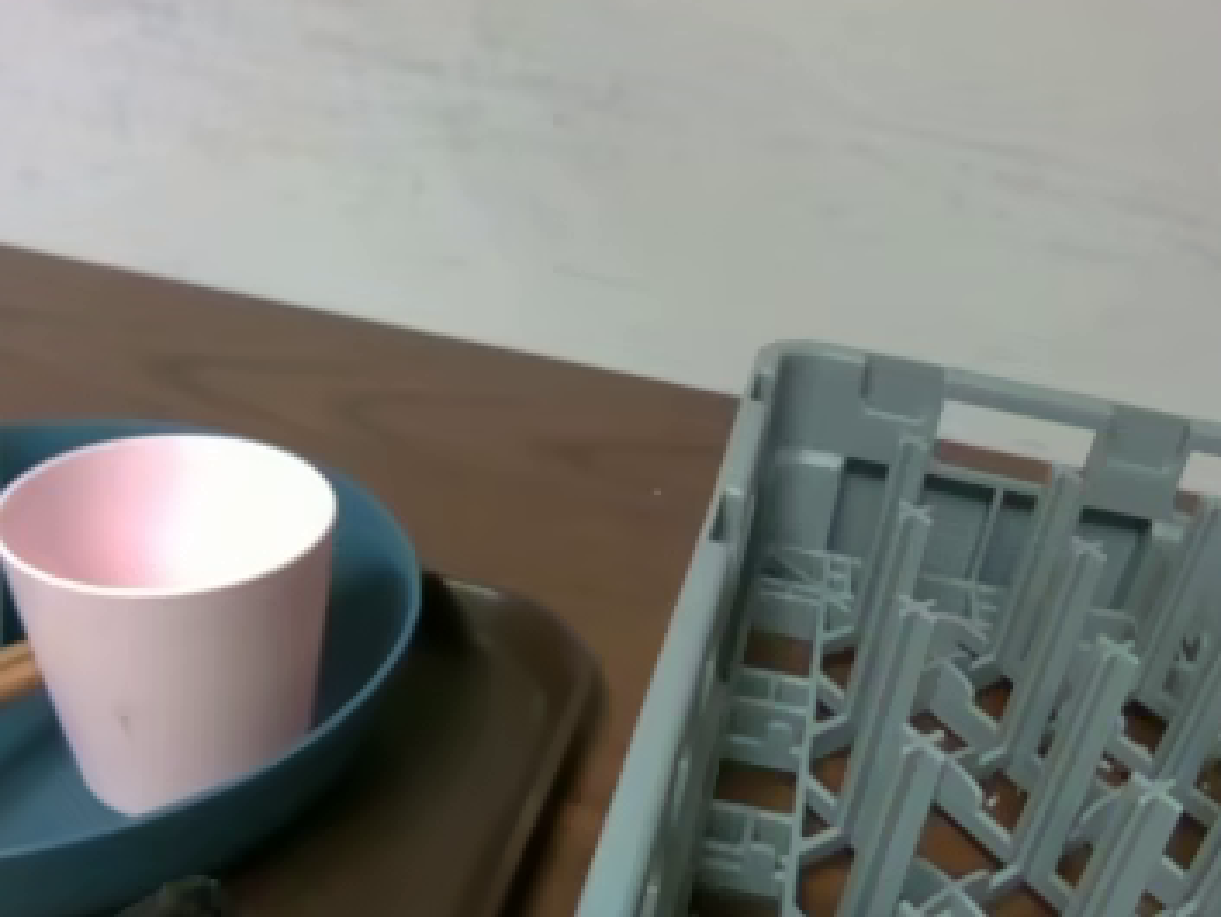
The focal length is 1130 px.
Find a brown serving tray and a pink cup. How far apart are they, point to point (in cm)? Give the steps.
Brown serving tray: at (371, 891), depth ≈ 29.3 cm
Pink cup: at (164, 531), depth ≈ 30.6 cm
Gap in the image plane ≈ 11.3 cm
Depth gap = 30.6 − 29.3 = 1.3 cm
Distance = √(gap in the image plane² + depth gap²) = √(11.3² + 1.3²) = 11.4 cm
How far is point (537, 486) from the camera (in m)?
0.503
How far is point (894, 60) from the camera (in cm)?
53.6
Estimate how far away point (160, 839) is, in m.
0.253
